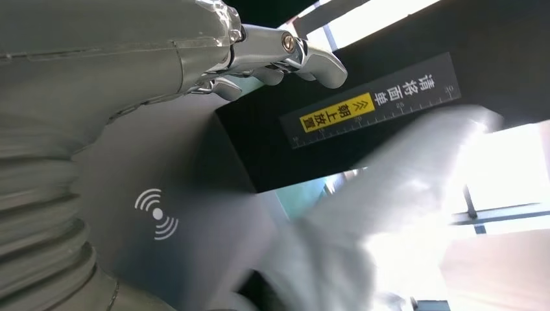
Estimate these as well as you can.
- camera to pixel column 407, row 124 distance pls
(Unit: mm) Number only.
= 308
